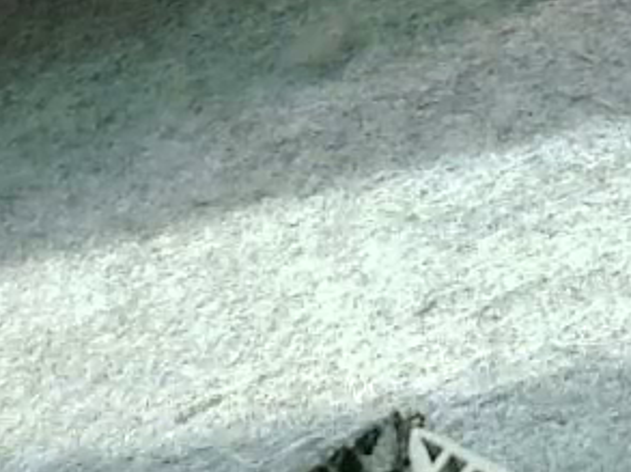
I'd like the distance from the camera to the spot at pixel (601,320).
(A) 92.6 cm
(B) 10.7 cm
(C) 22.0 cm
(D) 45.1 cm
(C) 22.0 cm
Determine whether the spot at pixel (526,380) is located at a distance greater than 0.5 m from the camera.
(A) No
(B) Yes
(A) No
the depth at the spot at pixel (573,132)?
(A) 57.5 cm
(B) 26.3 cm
(B) 26.3 cm
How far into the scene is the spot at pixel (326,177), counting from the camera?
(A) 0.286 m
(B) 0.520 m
(A) 0.286 m
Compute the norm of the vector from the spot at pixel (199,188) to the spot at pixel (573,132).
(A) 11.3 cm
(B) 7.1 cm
(A) 11.3 cm
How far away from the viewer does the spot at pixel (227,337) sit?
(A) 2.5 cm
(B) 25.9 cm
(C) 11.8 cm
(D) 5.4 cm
(B) 25.9 cm
